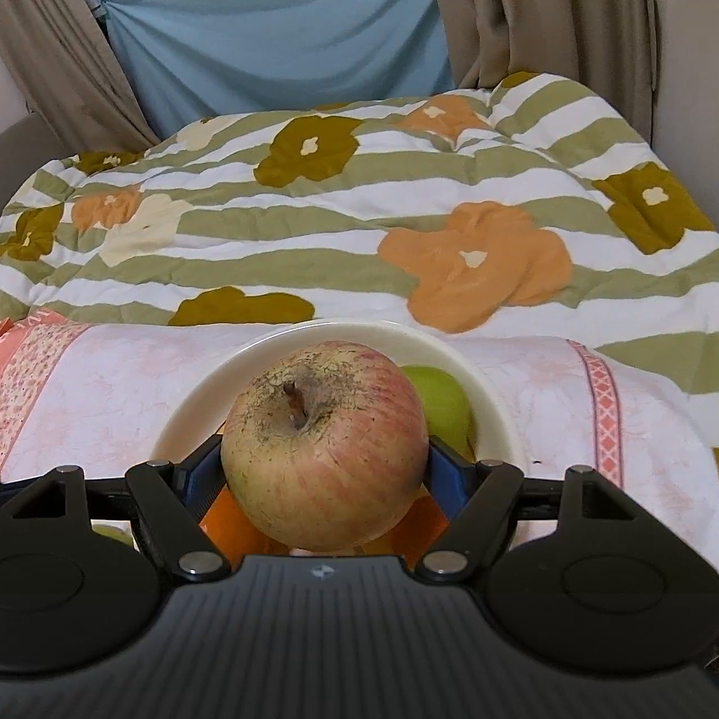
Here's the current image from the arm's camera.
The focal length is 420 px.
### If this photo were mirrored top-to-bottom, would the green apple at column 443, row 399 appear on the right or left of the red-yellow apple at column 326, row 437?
right

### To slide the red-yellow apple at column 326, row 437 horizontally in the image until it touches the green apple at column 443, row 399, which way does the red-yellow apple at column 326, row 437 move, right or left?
right

